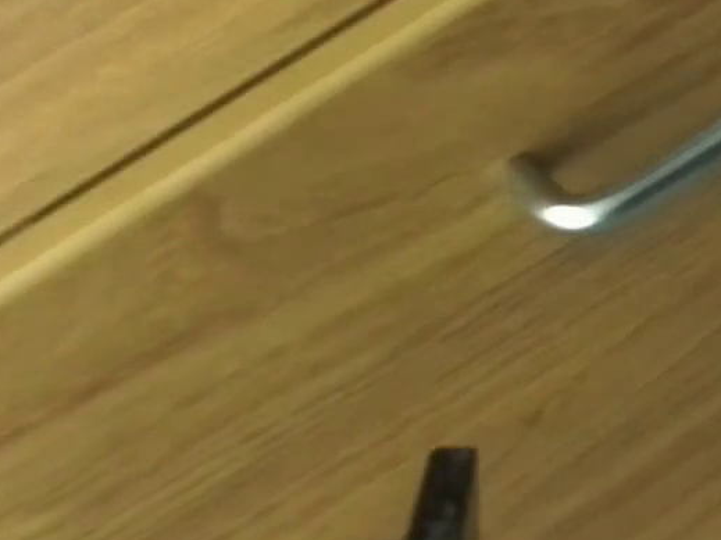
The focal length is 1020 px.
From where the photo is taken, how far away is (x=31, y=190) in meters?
0.49

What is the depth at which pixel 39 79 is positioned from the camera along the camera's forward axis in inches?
19.23

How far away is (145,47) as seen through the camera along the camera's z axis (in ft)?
1.58

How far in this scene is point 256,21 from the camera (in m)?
0.48
